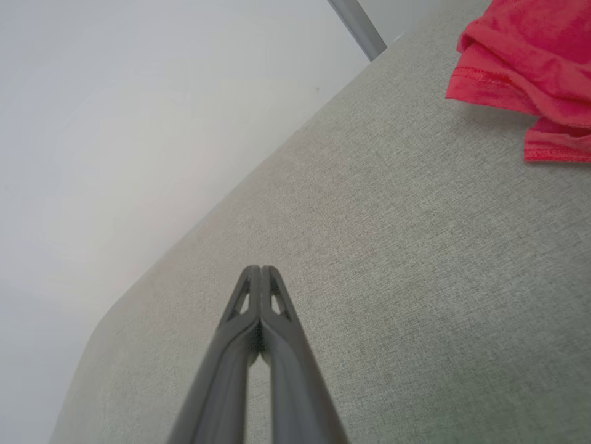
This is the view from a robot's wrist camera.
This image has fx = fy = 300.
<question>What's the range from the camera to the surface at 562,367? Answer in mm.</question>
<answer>138</answer>
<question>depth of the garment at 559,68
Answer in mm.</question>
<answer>164</answer>
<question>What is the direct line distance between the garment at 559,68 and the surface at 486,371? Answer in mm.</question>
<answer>156</answer>
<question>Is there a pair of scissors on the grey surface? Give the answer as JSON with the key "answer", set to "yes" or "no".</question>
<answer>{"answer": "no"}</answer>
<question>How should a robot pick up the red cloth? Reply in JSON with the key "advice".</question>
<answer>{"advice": "Pinch a raised fold of the fabric and lift it slowly, so it doesn't slip or snag."}</answer>
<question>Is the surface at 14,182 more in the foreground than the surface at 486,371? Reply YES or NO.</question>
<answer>NO</answer>
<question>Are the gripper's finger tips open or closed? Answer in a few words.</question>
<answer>Closed, tips together</answer>
